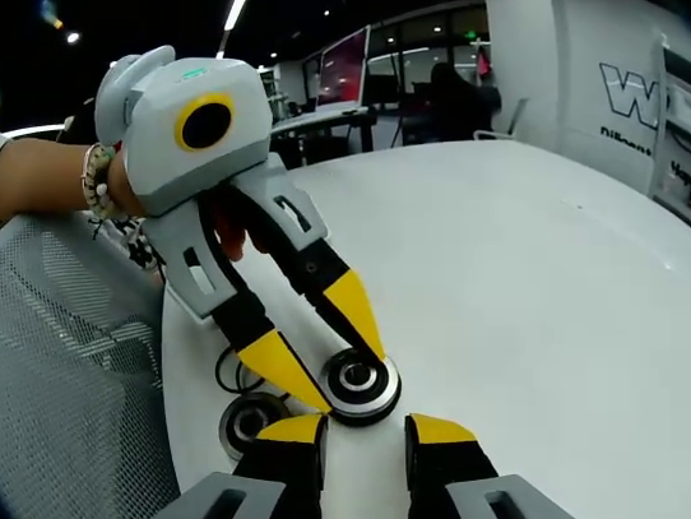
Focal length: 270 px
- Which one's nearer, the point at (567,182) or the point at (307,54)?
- the point at (567,182)
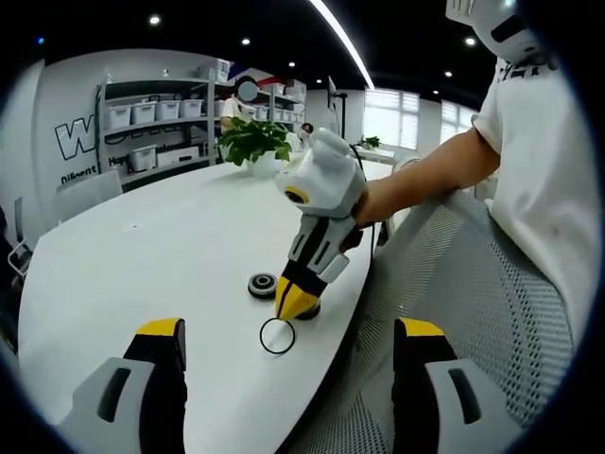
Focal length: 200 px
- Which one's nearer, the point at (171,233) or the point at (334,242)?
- the point at (334,242)
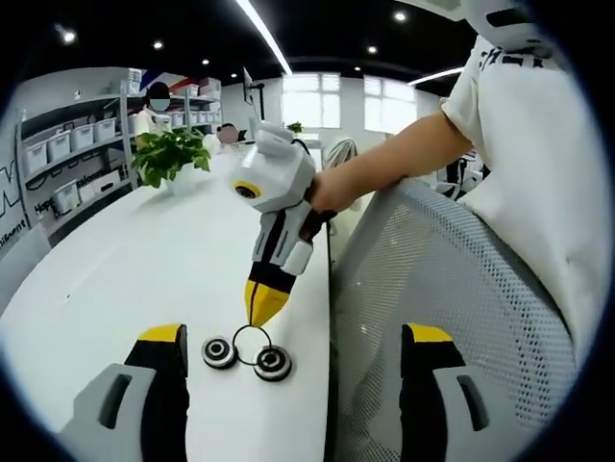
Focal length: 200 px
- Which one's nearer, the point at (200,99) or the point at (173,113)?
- the point at (173,113)
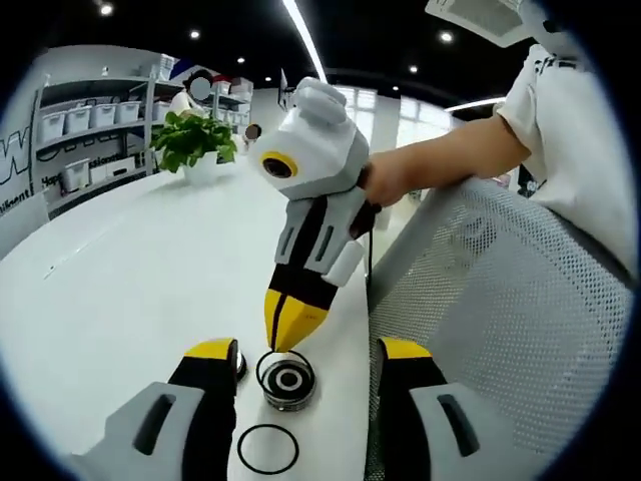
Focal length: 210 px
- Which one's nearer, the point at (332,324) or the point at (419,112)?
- the point at (332,324)
